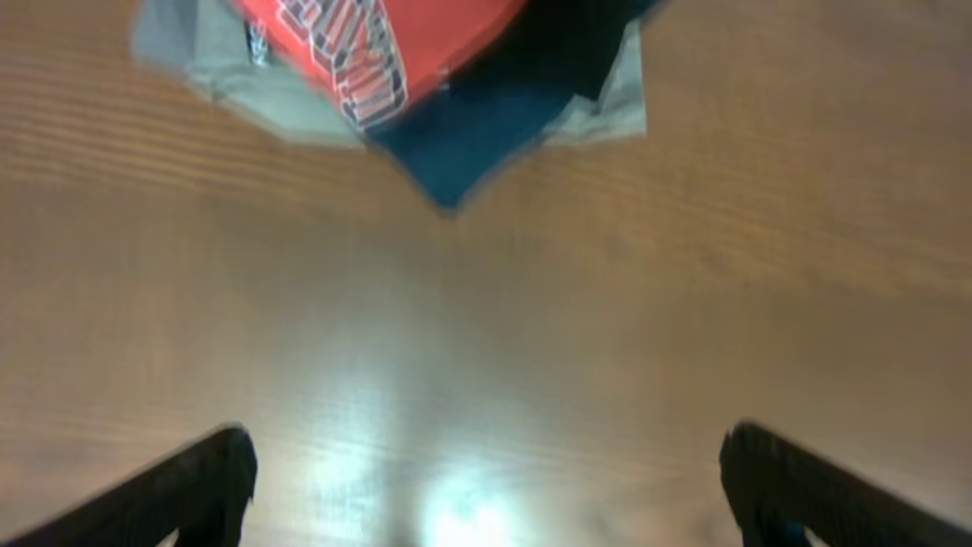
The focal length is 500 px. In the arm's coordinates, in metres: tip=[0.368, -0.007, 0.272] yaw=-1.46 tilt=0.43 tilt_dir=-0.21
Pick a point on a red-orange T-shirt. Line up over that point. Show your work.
Red-orange T-shirt: at (380, 47)
Where the gripper would land: (435, 299)
Error right in the picture ~ -0.031 m
Error up in the picture ~ 0.136 m
Picture right, in the arm's axes = (cos(yaw), sin(yaw)) = (cos(-1.46), sin(-1.46)) = (0.111, -0.994)
Picture up, in the arm's axes = (-sin(yaw), cos(yaw)) = (0.994, 0.111)
Move = error right * picture right + error up * picture up = -0.031 * (0.111, -0.994) + 0.136 * (0.994, 0.111) = (0.132, 0.046) m
Goal = tip + move = (0.368, -0.007) + (0.132, 0.046) = (0.500, 0.039) m
Length of the move = sqrt(0.132**2 + 0.046**2) = 0.140 m
Lined up before moving (within 0.02 m)? 0.140 >= 0.02, so no
